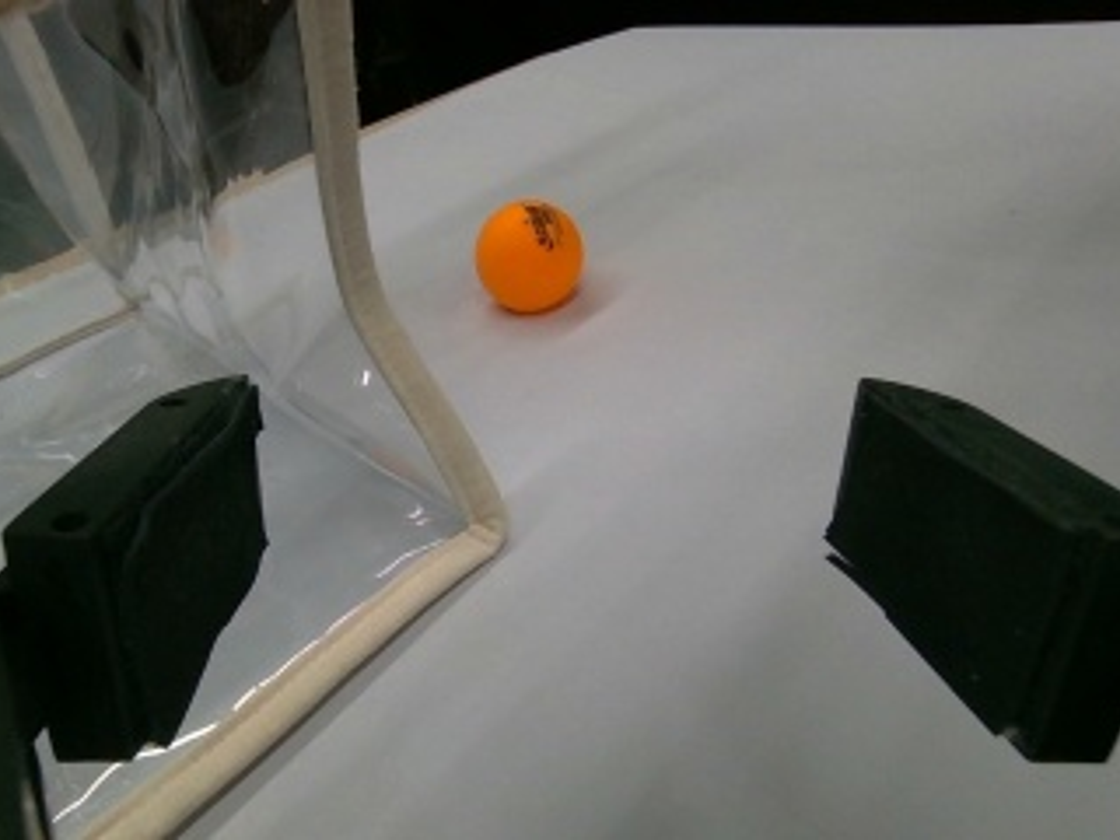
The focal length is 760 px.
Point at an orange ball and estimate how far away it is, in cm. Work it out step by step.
Pixel: (530, 243)
Edge pixels: (530, 201), (530, 313)
Size in the image = 313 - 201 = 112 px
Real size ≈ 3.9 cm
Depth = focal length × real size / size in the image = 760 × 3.9 / 112 = 26.5 cm
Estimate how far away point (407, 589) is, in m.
0.178
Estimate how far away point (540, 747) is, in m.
0.149
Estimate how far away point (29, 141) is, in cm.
29.2
